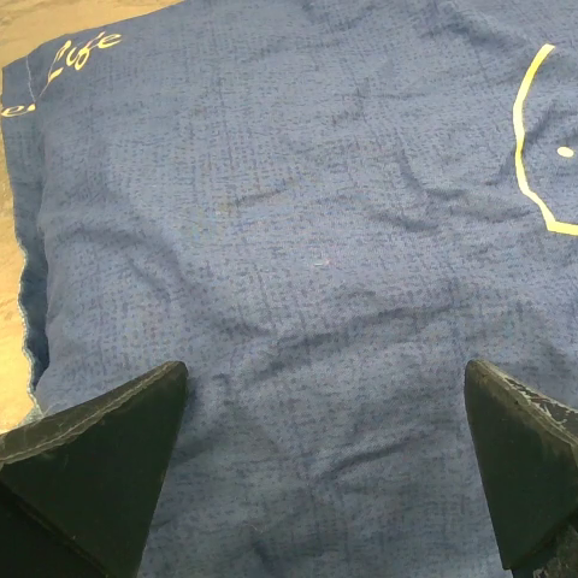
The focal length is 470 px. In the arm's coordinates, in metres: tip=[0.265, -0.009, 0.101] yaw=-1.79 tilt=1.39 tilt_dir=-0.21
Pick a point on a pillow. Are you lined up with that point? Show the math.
Pillow: at (324, 204)
Spot straight below the gripper: (326, 382)
Gap right in the picture ~ -0.002 m
Gap up in the picture ~ 0.070 m
Picture right, in the arm's axes = (cos(yaw), sin(yaw)) = (cos(-1.79), sin(-1.79)) = (-0.217, -0.976)
Picture up, in the arm's axes = (-sin(yaw), cos(yaw)) = (0.976, -0.217)
Move = gap right * picture right + gap up * picture up = -0.002 * (-0.217, -0.976) + 0.070 * (0.976, -0.217) = (0.069, -0.013) m
New position = tip + move = (0.265, -0.009) + (0.069, -0.013) = (0.334, -0.022) m
Length of the move = sqrt(0.069**2 + (-0.013)**2) = 0.070 m
Lined up (within 0.02 m)? 0.070 >= 0.02, so no
